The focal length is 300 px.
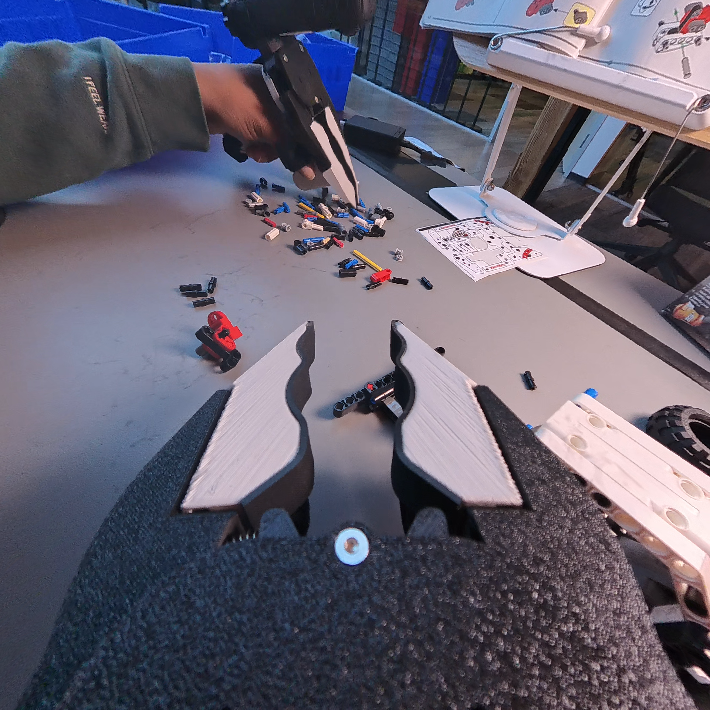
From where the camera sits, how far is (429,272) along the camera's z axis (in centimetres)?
31.8

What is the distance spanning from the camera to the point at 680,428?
204mm

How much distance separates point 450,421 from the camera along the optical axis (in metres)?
0.082

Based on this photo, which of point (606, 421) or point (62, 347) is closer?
point (606, 421)

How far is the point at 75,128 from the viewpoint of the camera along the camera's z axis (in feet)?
0.809

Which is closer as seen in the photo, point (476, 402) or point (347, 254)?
point (476, 402)

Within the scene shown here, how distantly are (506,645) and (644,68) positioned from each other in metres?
0.424

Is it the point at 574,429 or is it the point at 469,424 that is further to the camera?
the point at 574,429

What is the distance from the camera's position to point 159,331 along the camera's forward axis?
214mm

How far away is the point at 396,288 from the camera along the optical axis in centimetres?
29.2

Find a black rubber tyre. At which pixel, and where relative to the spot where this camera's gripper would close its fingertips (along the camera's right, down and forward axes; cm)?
(683,430), offset (22.4, 6.6, 5.0)

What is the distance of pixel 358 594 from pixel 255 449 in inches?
1.57

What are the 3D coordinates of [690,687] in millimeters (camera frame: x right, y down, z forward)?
(107, 106, 95)

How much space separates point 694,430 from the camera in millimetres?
218

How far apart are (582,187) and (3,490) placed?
405.9 cm

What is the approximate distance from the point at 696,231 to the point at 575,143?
1999mm

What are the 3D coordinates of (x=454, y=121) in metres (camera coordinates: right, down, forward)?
(1.237, -2.905, 3.711)

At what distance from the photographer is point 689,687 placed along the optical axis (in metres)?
0.095
